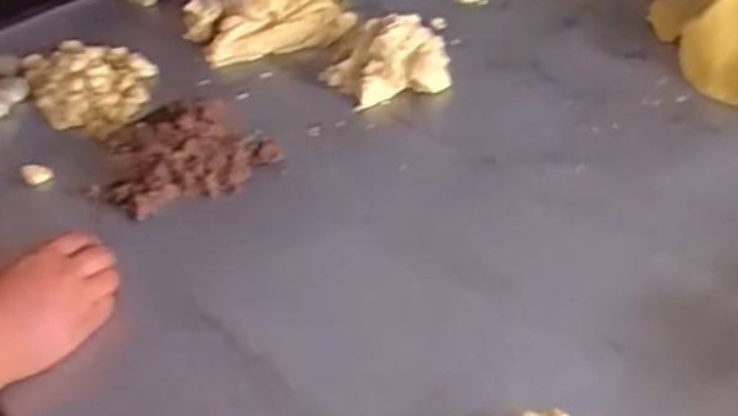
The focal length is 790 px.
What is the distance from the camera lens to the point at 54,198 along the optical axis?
0.827 m

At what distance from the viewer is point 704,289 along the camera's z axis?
1.959 ft

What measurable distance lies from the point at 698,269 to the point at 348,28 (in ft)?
1.956

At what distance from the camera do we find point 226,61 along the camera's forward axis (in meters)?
1.026

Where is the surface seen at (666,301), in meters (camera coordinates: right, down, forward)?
(0.229, 0.072, 0.595)

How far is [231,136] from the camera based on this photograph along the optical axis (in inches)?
31.57

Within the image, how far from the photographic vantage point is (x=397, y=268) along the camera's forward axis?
769 millimetres

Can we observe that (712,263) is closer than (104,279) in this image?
Yes

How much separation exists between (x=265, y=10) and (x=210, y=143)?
314 mm

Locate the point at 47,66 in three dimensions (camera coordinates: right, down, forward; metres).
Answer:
(-0.395, -0.174, 0.989)

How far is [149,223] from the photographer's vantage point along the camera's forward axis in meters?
0.785

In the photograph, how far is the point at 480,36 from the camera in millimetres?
1013

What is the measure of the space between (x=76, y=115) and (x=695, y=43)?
0.711 metres

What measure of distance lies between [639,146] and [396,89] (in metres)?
0.284

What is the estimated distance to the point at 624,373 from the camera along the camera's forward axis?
0.570m

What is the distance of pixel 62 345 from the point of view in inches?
24.45

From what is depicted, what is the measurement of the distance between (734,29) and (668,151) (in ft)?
0.595

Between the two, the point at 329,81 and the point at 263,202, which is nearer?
the point at 263,202

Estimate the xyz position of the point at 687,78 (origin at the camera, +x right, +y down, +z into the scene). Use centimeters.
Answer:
(35.0, -14.2, 83.8)

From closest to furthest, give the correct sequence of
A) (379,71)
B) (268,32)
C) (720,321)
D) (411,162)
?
(720,321) < (411,162) < (379,71) < (268,32)

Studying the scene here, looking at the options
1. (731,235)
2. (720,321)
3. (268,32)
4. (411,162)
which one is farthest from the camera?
(268,32)

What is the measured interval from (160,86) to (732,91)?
67.0cm

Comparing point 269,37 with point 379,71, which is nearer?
point 379,71
